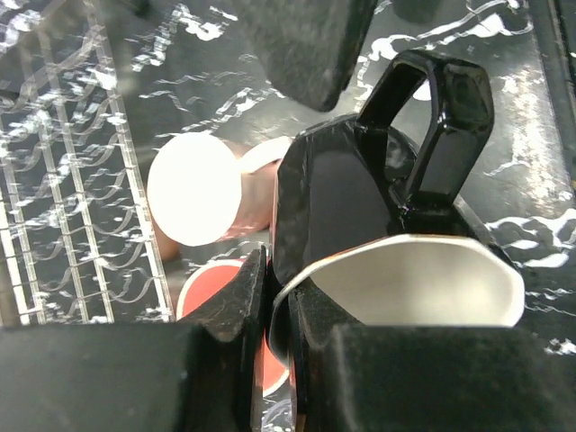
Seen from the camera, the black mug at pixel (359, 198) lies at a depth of 11.2 centimeters.
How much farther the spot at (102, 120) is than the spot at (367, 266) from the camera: 29.5 centimeters.
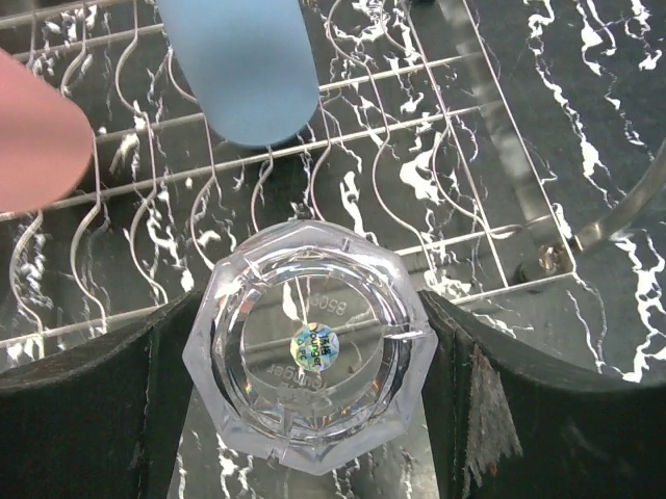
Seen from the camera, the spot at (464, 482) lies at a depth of 9.6 centimeters.
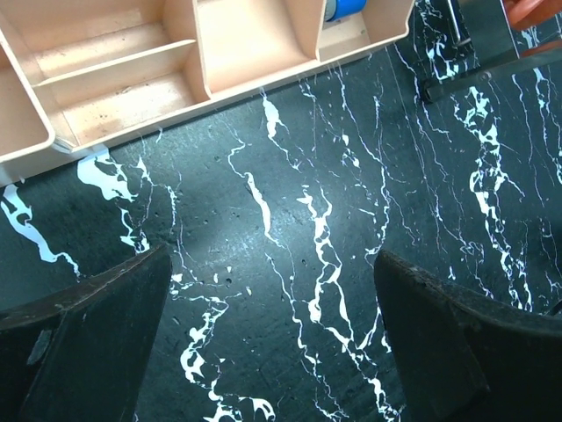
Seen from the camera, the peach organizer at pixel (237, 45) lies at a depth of 22.2 centimeters.
